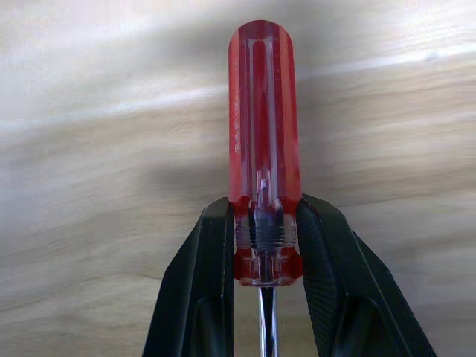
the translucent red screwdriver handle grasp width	2.2 cm.
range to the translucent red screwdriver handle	8.9 cm.
